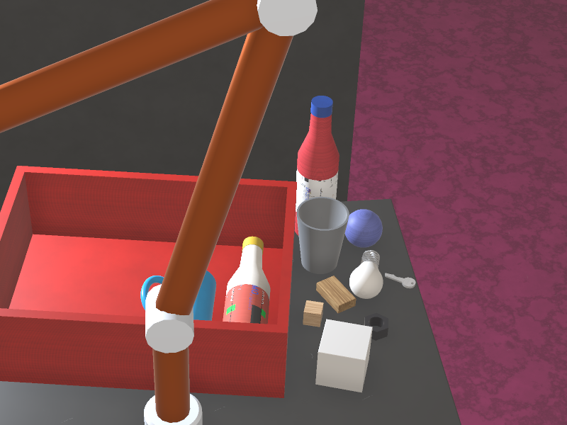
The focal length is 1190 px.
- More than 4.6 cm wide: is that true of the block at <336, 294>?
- Nope.
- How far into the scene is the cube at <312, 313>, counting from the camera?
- 162 cm.
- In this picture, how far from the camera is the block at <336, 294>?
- 166 cm.
